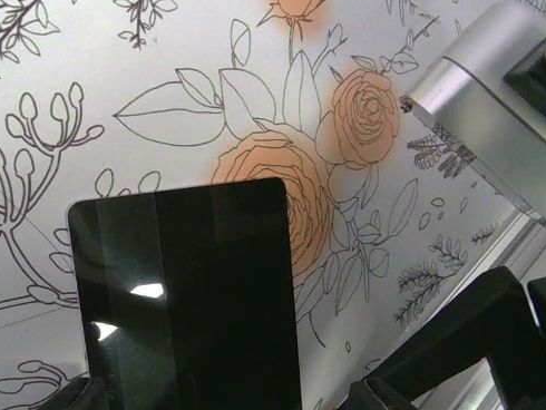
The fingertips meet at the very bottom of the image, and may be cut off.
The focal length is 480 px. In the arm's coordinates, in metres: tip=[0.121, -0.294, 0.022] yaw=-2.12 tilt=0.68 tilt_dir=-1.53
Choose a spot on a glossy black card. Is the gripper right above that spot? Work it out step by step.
Glossy black card: at (184, 249)
Going straight down, the gripper lands at: (188, 378)
Gap right in the picture ≈ 0.000 m
Gap up in the picture ≈ 0.029 m
Picture right, in the arm's axes = (cos(yaw), sin(yaw)) = (cos(-2.12), sin(-2.12)) = (-0.522, -0.853)
Picture up, in the arm's axes = (-sin(yaw), cos(yaw)) = (0.853, -0.522)
Move = gap right · picture right + gap up · picture up = 0.000 · (-0.522, -0.853) + 0.029 · (0.853, -0.522) = (0.025, -0.015) m
Goal = tip + move = (0.121, -0.294) + (0.025, -0.015) = (0.146, -0.309) m
Distance to move = √(0.025² + (-0.015)²) = 0.029 m
Lined up (within 0.02 m)? 0.029 ≥ 0.02, so no
